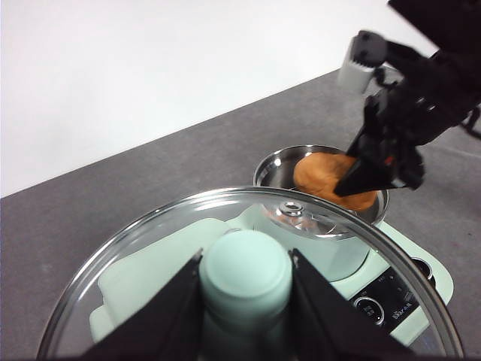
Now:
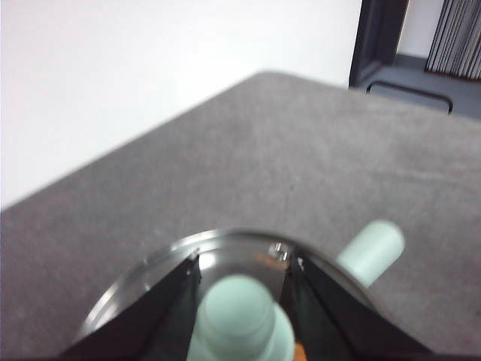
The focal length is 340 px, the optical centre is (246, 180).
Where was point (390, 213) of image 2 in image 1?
[431, 173]
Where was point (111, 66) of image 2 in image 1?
[256, 48]
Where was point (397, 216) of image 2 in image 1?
[436, 175]
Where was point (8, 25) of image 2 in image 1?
[208, 19]
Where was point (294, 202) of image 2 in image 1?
hidden
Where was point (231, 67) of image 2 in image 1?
[336, 55]
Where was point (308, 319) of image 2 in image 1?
on the gripper
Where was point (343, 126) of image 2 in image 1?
hidden
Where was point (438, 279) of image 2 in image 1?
[449, 213]
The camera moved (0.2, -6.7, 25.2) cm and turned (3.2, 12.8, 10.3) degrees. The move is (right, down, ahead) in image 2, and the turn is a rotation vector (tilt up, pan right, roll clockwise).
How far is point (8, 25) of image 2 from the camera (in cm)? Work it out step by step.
Match in image 1: (208, 19)
Lens distortion: small
Corrected for the turn = (208, 19) rotated by (-3.2, -12.8, -10.3) degrees = (102, 49)
Shift in x = 102 - 8 = 94 px
Pixels from centre = 102 - 246 = -144 px
Depth = (focal length * move right - pixels from centre * move ahead) / shift = (340 * 0.2 - (-144) * 25.2) / 94 = (68 - (-3628.8)) / 94 = 3696.8 / 94 = 39.3 cm
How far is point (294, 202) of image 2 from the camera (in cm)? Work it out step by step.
Match in image 1: hidden, so can't triangulate
Depth: about 46.3 cm
